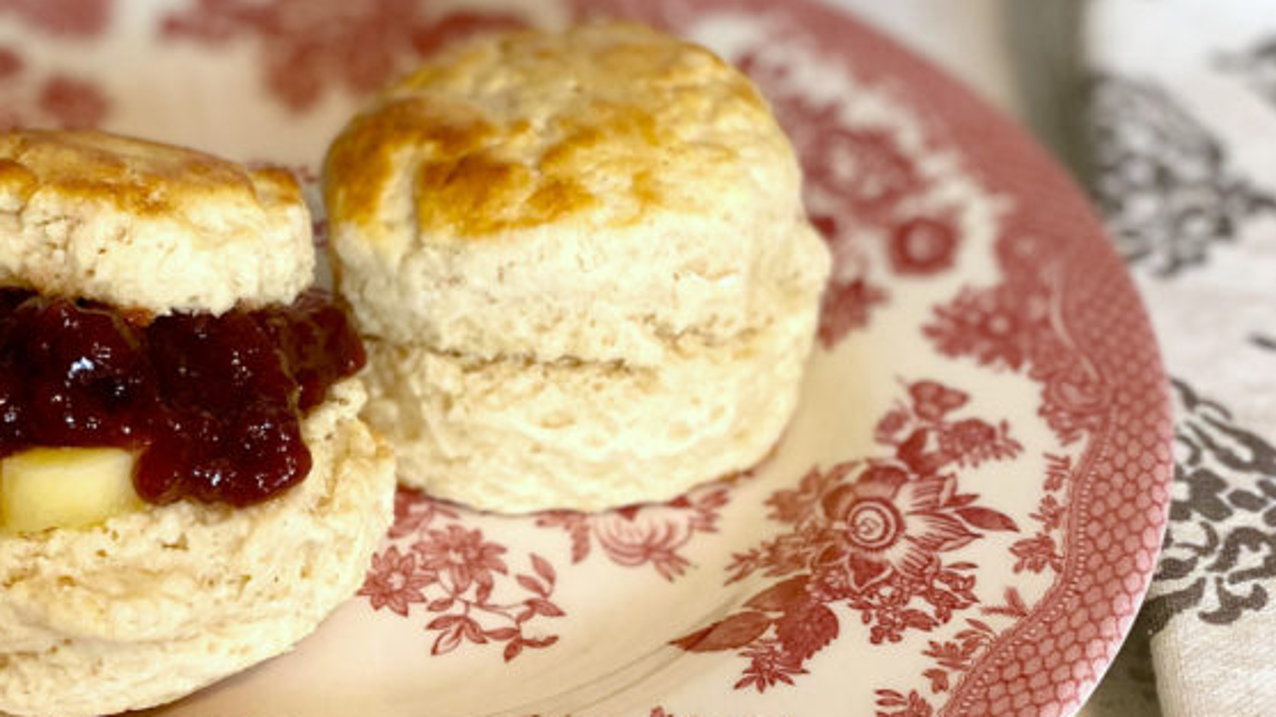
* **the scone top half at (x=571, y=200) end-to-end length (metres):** 0.058
